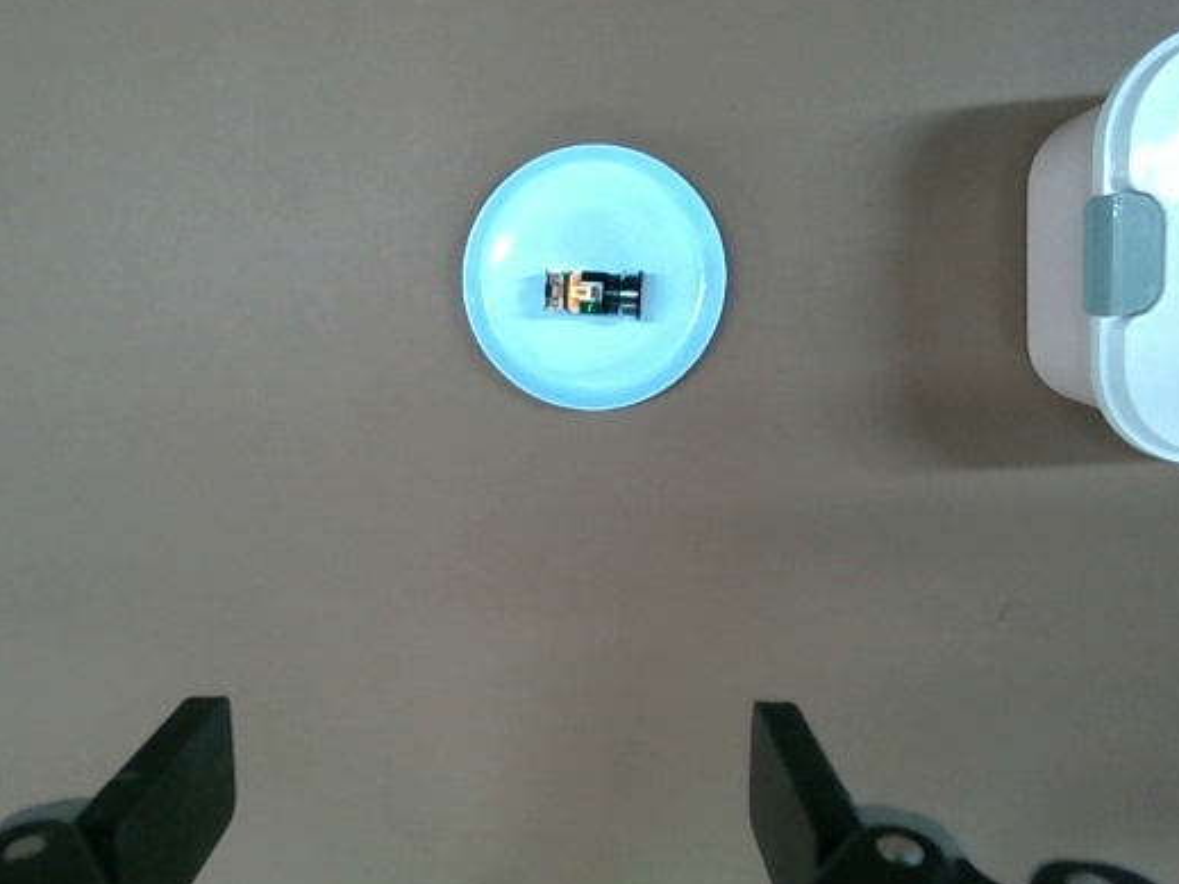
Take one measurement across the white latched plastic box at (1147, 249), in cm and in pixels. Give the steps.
Actual size ≈ 21.7 cm
Edges: (1147, 53), (1147, 453)
Apparent size = 453 - 53 = 400 px
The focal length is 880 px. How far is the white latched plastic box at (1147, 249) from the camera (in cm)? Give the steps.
Depth = focal length × actual size / apparent size = 880 × 21.7 / 400 = 47.7 cm
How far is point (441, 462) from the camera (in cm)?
66.3
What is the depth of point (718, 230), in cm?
63.1
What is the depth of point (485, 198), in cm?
63.6
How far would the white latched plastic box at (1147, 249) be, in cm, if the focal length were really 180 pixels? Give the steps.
Depth = focal length × actual size / apparent size = 180 × 21.7 / 400 = 9.8 cm
